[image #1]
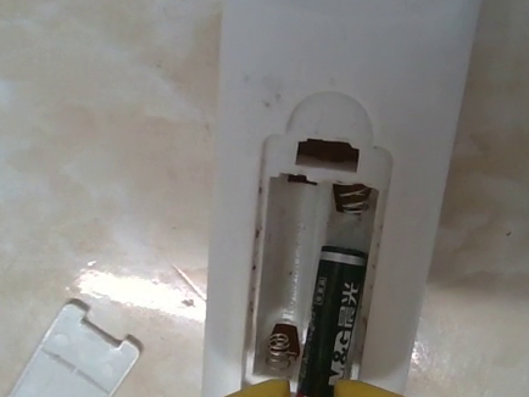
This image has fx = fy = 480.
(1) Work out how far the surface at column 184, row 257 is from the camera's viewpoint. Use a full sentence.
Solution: In camera coordinates, the surface at column 184, row 257 has a depth of 5 in.
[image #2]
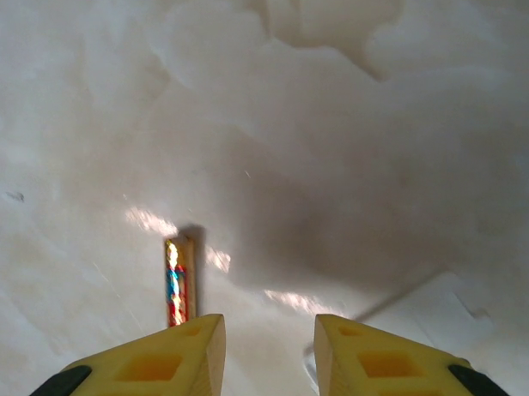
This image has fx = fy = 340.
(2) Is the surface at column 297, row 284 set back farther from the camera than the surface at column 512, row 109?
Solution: Yes.
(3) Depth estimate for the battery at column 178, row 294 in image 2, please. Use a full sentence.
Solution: By my estimate, the battery at column 178, row 294 in image 2 is 4 in from the camera.
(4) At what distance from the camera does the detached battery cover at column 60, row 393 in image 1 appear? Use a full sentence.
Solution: The distance between the lens and the detached battery cover at column 60, row 393 in image 1 is 6 in.
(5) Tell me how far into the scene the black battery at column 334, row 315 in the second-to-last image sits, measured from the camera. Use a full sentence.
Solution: The camera sees the black battery at column 334, row 315 in the second-to-last image at a depth of 4 in.
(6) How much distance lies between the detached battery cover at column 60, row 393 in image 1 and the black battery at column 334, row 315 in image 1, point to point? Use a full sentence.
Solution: The direct distance between the detached battery cover at column 60, row 393 in image 1 and the black battery at column 334, row 315 in image 1 works out to 4 in.
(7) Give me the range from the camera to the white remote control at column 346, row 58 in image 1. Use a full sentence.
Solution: The scene depth at the white remote control at column 346, row 58 in image 1 is 3 in.
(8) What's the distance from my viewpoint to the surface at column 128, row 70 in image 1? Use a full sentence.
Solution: The scene depth at the surface at column 128, row 70 in image 1 is 5 in.
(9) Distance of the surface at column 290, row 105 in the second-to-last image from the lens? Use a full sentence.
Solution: By my estimate, the surface at column 290, row 105 in the second-to-last image is 4 in from the camera.
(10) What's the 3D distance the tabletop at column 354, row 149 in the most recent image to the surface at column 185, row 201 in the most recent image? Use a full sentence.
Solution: The straight-line distance between the tabletop at column 354, row 149 in the most recent image and the surface at column 185, row 201 in the most recent image is 2 in.
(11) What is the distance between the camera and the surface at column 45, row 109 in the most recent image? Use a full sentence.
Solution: The estimated depth of the surface at column 45, row 109 in the most recent image from the camera is 5 in.
